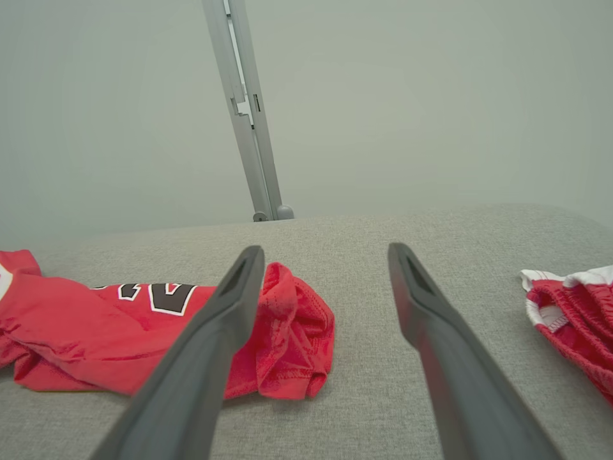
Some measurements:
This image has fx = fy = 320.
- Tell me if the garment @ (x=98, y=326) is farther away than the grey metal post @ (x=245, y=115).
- no
